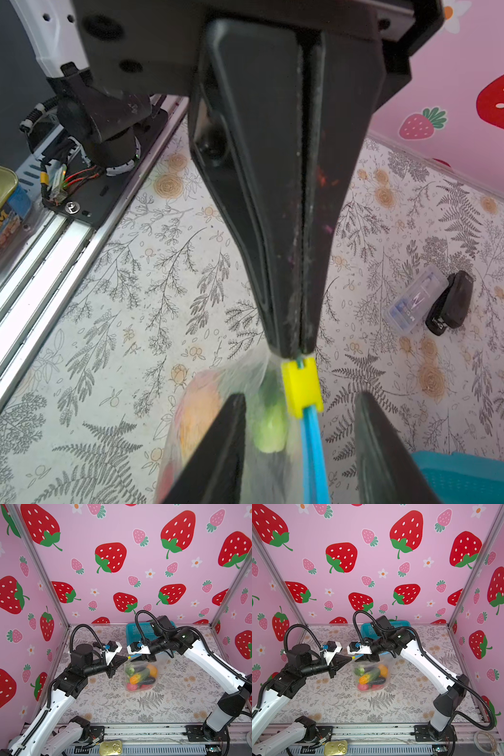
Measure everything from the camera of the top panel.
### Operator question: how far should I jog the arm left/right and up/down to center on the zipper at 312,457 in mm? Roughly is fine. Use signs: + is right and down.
+4, +1

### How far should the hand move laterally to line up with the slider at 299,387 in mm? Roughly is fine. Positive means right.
+1

